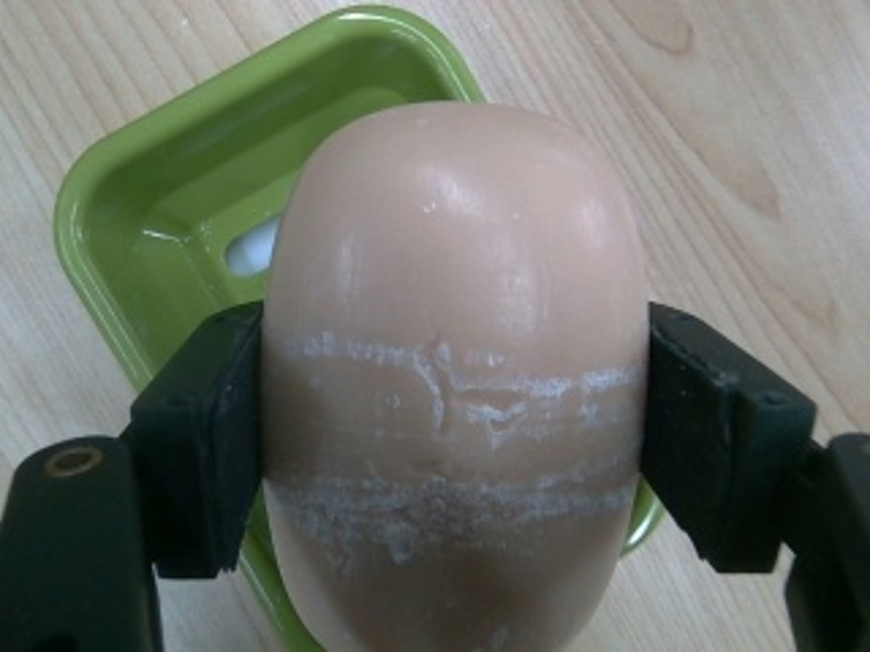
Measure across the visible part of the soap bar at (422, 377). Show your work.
True span ≈ 5.2 cm
Edge pixels: (262, 377), (645, 377)
Span in the image = 645 - 262 = 383 px
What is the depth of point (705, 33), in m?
0.162
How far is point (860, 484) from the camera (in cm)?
6.1
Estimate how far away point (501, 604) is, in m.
0.075
